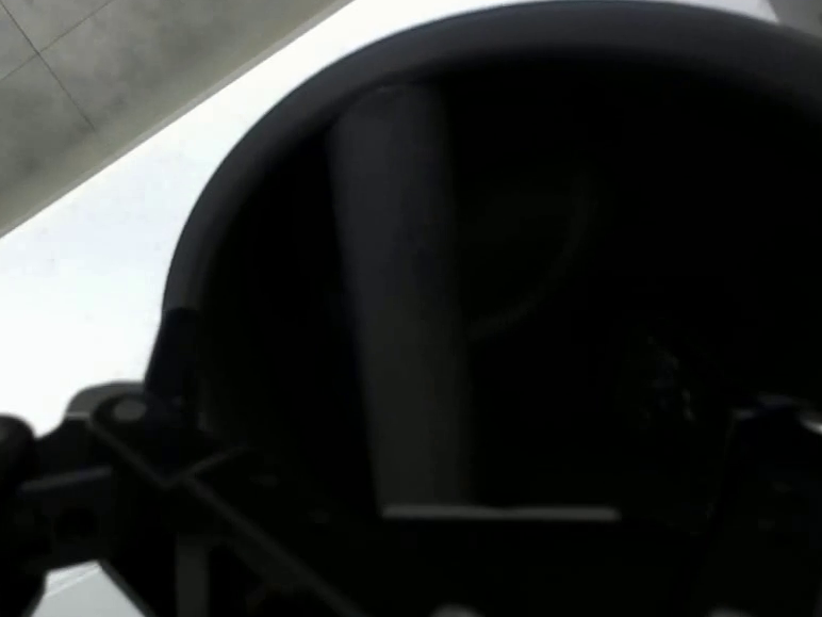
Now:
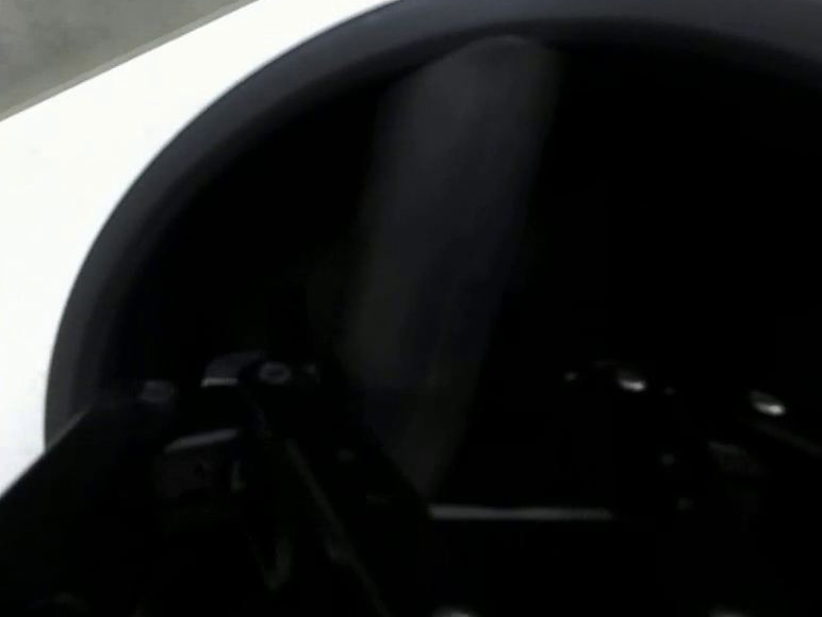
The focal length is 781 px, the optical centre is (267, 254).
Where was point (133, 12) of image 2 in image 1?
[250, 4]
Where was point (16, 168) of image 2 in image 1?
[162, 175]
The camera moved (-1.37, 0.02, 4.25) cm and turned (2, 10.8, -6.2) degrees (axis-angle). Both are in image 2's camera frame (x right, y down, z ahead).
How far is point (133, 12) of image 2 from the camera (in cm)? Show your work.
In image 1: (250, 4)
Lens distortion: small
Without the rotation = (250, 4) rotated by (-2, -10.8, 6.2) degrees = (128, 21)
Disparity in y = 21 - 12 = 9 px, too small to triangulate
Depth ~ 106.7 cm
